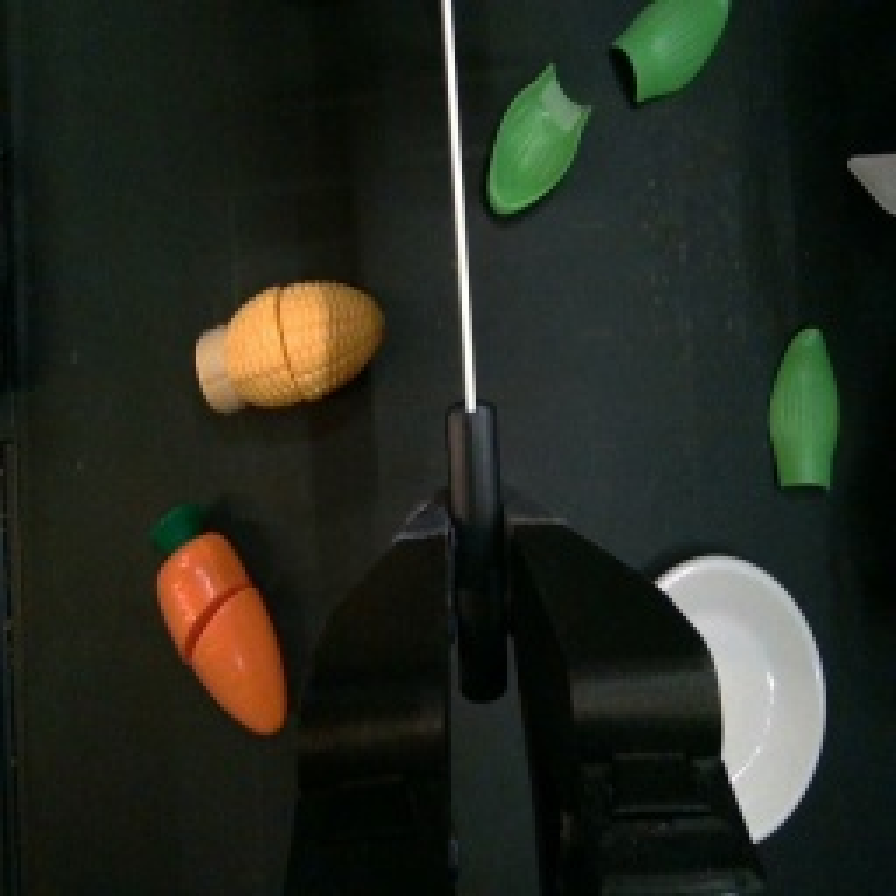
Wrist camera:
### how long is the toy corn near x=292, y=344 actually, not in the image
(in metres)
0.077

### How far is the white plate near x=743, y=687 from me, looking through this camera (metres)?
0.248

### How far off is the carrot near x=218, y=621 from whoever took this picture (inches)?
8.5

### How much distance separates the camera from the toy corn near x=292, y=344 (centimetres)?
21.7

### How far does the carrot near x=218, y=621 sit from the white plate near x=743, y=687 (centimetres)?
23.0

